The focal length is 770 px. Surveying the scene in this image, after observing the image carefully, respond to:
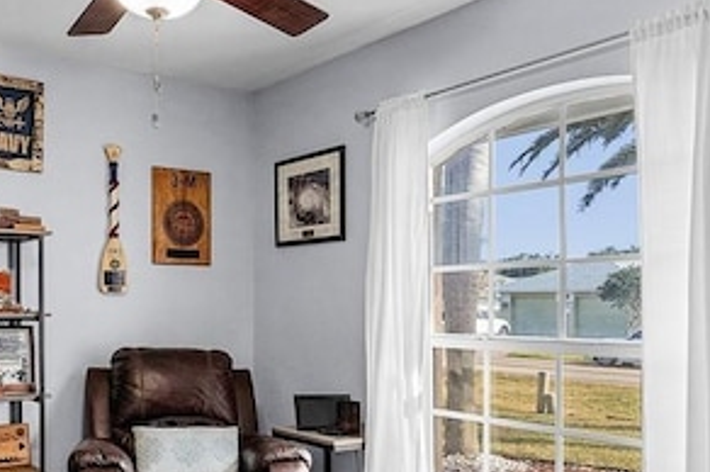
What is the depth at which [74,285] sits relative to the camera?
3.86 metres

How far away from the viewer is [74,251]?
3.87 metres

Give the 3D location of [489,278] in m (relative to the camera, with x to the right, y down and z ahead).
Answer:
(0.56, 0.19, 3.45)

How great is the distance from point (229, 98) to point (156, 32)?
1103 mm

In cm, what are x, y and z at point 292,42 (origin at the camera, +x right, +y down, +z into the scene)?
(-32, -94, 387)

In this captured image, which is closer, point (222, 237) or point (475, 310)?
point (475, 310)

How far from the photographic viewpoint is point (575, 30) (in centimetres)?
308

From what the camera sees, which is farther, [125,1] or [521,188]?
[521,188]

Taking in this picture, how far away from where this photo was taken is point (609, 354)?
298 cm

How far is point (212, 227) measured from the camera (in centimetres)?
441

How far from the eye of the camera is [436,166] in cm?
369

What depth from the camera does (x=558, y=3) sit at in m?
3.14

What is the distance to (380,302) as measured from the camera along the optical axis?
3.57 m

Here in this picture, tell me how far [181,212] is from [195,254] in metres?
0.25

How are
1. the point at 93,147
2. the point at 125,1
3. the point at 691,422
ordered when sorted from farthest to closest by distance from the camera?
the point at 93,147 > the point at 691,422 > the point at 125,1

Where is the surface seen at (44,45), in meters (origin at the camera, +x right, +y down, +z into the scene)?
(-1.54, -0.94, 3.70)

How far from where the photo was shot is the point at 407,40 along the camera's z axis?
3.73 meters

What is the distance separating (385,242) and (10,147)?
1902 millimetres

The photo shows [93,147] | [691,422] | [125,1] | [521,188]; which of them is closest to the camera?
[125,1]

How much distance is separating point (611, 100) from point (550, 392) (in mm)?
1134

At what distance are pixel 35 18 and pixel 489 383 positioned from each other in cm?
257

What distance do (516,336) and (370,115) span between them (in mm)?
1275

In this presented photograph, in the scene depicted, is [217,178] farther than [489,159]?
Yes
